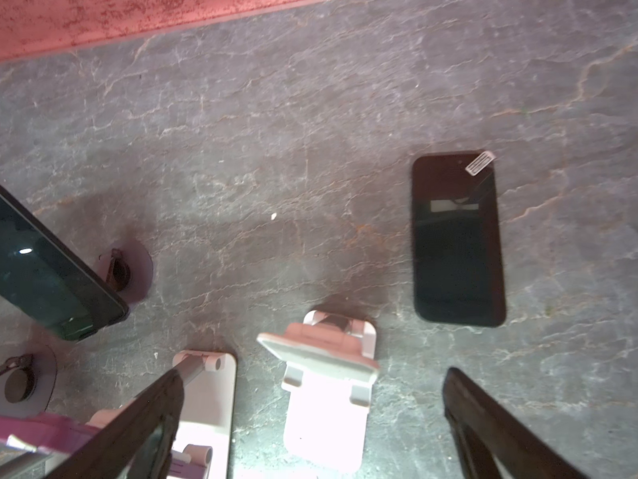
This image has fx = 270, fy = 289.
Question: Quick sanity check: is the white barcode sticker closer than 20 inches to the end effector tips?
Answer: yep

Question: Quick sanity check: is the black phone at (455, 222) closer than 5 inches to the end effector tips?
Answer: nope

